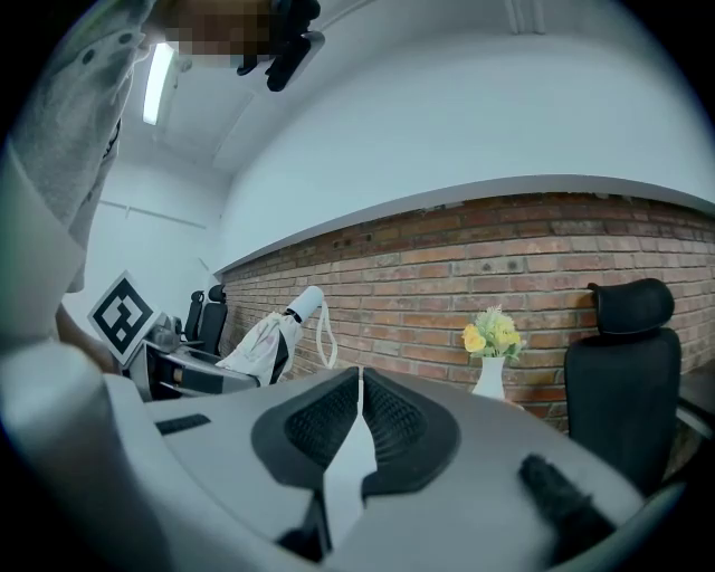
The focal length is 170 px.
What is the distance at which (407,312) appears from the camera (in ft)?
2.013

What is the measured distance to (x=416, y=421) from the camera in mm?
59

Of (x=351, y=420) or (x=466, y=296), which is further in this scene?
(x=466, y=296)

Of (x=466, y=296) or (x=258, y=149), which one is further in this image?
(x=258, y=149)

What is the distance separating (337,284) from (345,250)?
0.553ft

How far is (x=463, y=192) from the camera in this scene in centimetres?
45.0

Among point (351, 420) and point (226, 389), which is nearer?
point (351, 420)

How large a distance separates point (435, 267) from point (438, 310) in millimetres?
151

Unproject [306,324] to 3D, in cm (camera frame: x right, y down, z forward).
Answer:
(-29.6, 22.0, 91.8)

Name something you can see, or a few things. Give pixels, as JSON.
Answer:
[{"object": "black office chair", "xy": [622, 360]}]

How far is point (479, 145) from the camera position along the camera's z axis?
0.378 meters

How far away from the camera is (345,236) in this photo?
2.713 feet

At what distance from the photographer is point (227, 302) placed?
6.190 ft

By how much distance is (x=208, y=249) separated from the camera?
2075mm

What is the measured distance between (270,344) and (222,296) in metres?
1.696

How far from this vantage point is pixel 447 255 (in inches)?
21.78

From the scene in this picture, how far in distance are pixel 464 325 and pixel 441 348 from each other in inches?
4.22

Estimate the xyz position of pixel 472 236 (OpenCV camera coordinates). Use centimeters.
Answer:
(39.0, -17.1, 51.0)
